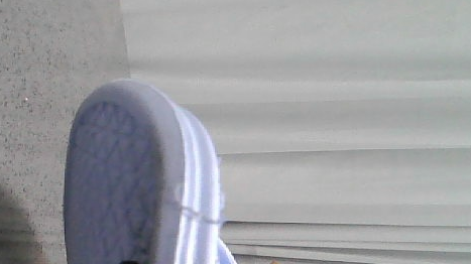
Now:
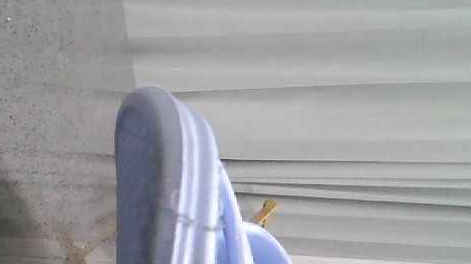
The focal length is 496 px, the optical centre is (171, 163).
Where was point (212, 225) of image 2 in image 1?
moved
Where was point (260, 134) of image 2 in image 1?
[263, 196]
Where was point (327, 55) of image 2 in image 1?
[326, 122]
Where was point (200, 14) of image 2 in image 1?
[203, 82]
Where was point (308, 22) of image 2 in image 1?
[306, 91]
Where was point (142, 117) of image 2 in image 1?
moved
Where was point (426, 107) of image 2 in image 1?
[425, 172]
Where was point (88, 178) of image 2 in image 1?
hidden
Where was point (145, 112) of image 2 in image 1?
moved
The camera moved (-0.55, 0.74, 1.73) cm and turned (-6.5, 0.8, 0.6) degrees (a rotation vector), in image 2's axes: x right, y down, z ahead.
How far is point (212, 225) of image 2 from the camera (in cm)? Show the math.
In image 1: it moved, so can't triangulate
Depth ≈ 10.2 cm
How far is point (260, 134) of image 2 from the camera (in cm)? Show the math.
In image 1: (263, 196)
Lens distortion: small
With the camera's turn undone = (263, 196) rotated by (6.5, -0.8, -0.6) degrees = (256, 139)
Shift in y = 139 − 134 = 5 px, too small to triangulate
Depth ≈ 94.7 cm
